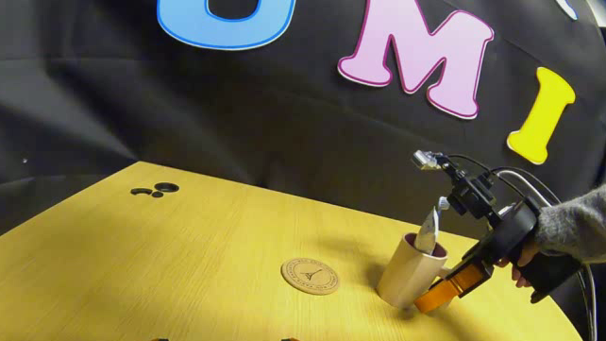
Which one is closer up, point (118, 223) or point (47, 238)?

point (47, 238)

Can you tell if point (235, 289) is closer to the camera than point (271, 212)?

yes

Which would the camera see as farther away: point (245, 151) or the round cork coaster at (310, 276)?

point (245, 151)

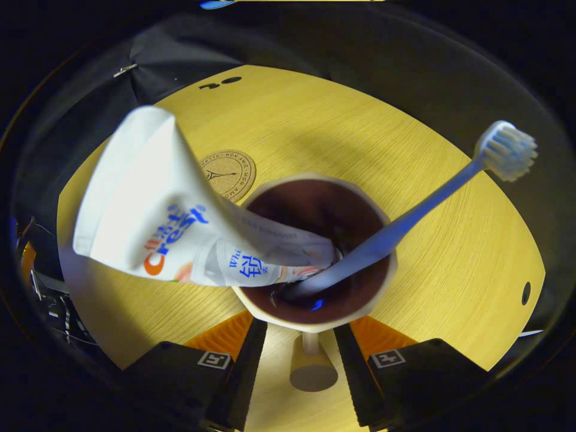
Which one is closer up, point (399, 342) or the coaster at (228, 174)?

point (399, 342)

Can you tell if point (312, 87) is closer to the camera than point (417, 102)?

no

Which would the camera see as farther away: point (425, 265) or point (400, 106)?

point (400, 106)

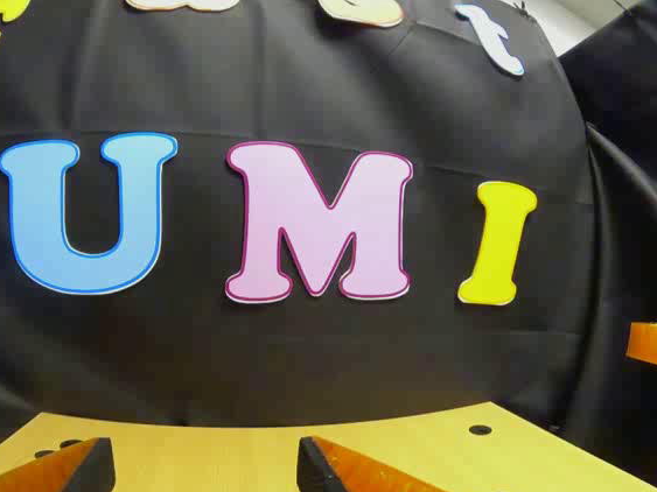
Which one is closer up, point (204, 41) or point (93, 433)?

point (93, 433)

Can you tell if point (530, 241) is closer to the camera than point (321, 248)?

no

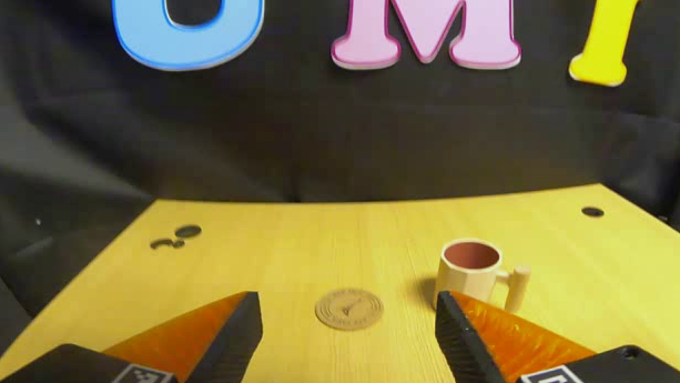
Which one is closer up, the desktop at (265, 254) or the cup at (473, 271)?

the cup

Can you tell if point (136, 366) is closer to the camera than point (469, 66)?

yes

